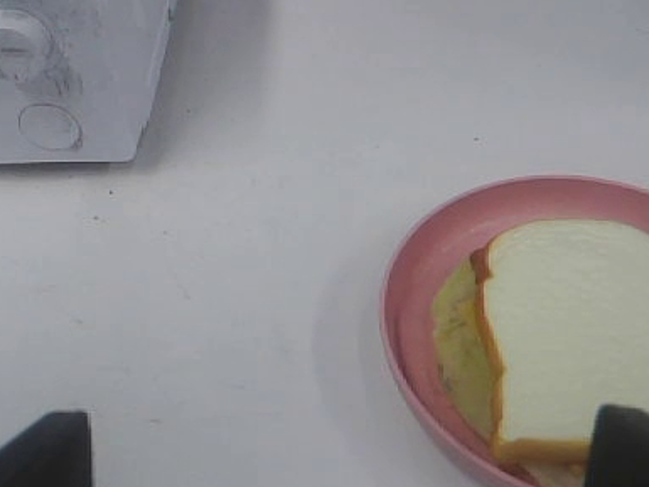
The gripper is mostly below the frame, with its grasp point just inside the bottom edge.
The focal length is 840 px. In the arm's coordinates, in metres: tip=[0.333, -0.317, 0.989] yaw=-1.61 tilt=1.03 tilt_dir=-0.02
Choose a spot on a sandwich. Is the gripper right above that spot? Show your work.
Sandwich: pixel (592, 324)
Going straight down, the gripper lands: below the image
Error right in the image ≈ 0.122 m
Error up in the image ≈ 0.166 m
Image right, in the arm's axes = (cos(yaw), sin(yaw)) = (cos(-1.61), sin(-1.61)) = (-0.039, -0.999)
Image up, in the arm's axes = (-sin(yaw), cos(yaw)) = (0.999, -0.039)
Move = error right · image right + error up · image up = 0.122 · (-0.039, -0.999) + 0.166 · (0.999, -0.039) = (0.161, -0.128) m
New position = tip + move = (0.333, -0.317) + (0.161, -0.128) = (0.494, -0.445) m
Distance to move = √(0.161² + (-0.128)²) = 0.206 m
Lined up (within 0.02 m)? 0.206 ≥ 0.02, so no
